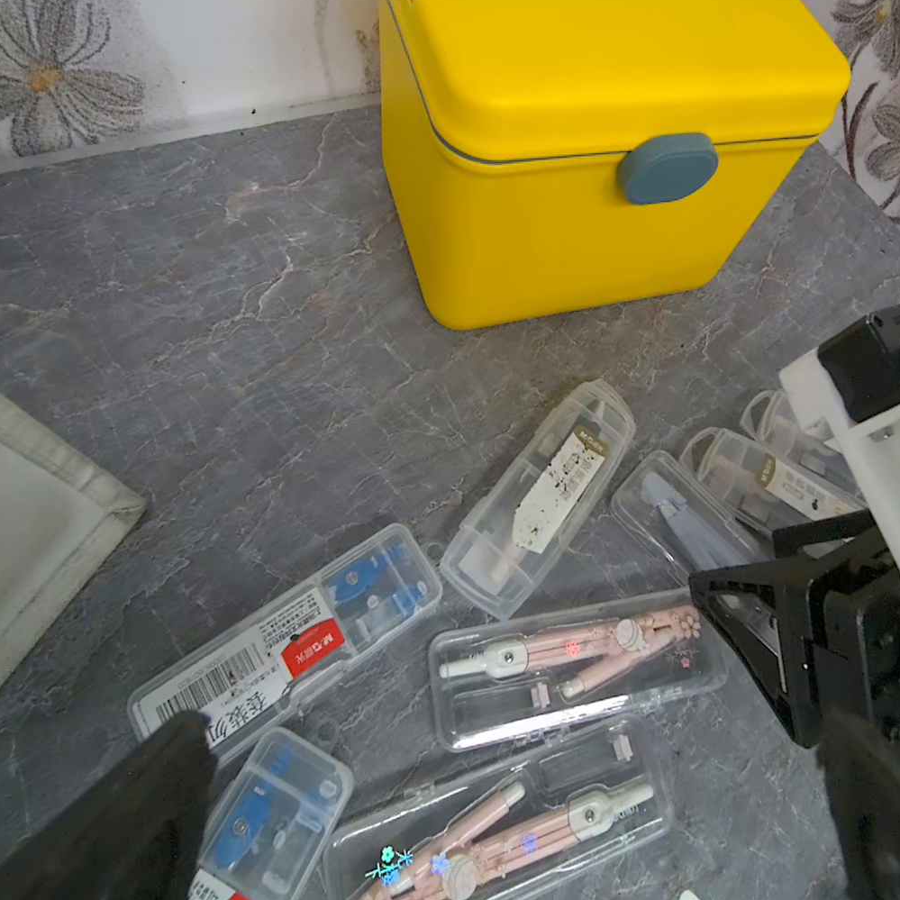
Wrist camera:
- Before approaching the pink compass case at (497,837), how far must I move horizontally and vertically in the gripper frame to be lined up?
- 8 mm left and 165 mm down
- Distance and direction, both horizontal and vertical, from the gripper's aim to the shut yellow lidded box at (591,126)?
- 31 mm right and 69 mm up
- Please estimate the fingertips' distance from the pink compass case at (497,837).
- 183 mm
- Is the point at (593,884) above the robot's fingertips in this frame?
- no
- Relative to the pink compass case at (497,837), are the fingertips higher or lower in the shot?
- higher
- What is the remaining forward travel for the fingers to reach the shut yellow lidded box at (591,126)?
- 208 mm
